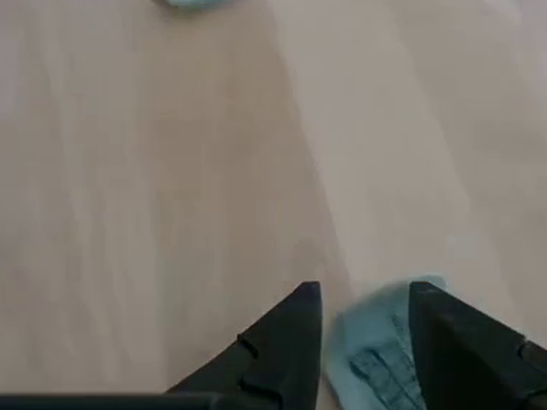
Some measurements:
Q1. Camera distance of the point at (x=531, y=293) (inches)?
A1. 4.9 in

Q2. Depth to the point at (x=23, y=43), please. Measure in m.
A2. 0.147 m

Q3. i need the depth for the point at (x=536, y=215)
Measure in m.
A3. 0.138 m

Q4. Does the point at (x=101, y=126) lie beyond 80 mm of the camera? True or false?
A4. true

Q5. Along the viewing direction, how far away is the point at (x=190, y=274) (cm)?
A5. 11.7 cm

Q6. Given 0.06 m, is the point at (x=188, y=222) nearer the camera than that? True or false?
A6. false

